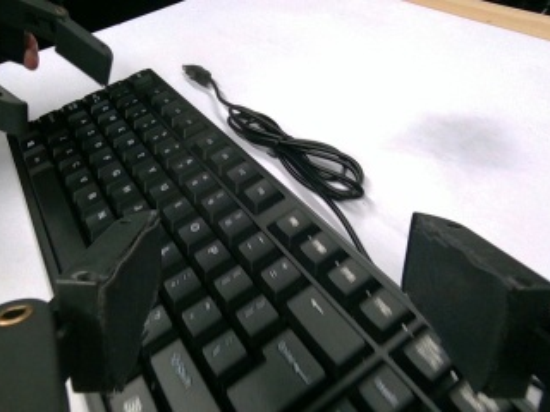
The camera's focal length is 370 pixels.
In this picture, how far from the camera is pixel column 502, row 187? Say it as you would aloud. Two hundred fourteen millimetres.
Of pixel column 171, row 105 and pixel column 476, row 218, which lies nearer to the camera? Pixel column 476, row 218.
For this image, determine the depth of pixel column 45, row 96. Say it as you would aloud. Three hundred thirty-four millimetres.
